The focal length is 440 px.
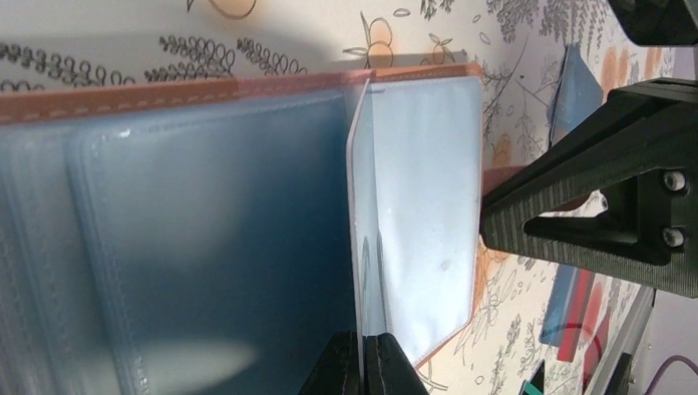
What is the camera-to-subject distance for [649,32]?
15.7 cm

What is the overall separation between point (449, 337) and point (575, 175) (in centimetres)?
7.5

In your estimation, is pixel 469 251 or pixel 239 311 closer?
pixel 239 311

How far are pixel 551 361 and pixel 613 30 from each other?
233 mm

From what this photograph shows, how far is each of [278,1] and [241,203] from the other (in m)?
0.04

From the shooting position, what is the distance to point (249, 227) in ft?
0.27

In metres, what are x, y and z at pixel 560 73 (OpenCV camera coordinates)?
(0.112, -0.065, 0.226)

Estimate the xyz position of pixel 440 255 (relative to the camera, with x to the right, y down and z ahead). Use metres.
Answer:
(0.031, 0.019, 0.144)

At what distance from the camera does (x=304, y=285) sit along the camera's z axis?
0.10 m

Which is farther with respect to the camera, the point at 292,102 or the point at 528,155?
the point at 528,155

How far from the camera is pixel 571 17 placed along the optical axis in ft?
0.74

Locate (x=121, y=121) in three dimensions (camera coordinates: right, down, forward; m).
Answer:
(-0.033, -0.011, 0.064)

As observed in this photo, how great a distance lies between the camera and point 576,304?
0.33 meters

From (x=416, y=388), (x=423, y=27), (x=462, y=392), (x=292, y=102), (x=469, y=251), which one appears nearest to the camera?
(x=416, y=388)

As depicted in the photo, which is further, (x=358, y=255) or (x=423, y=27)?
(x=423, y=27)

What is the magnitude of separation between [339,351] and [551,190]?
0.11 metres

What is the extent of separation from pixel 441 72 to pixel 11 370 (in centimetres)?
13.1

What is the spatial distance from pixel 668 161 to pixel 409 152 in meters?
0.09

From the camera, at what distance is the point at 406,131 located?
121 millimetres

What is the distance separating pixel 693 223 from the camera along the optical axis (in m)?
0.14

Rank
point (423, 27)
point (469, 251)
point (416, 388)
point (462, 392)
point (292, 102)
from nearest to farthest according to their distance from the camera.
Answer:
point (416, 388) < point (292, 102) < point (423, 27) < point (469, 251) < point (462, 392)

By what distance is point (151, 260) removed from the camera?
0.07m

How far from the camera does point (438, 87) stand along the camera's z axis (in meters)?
0.13
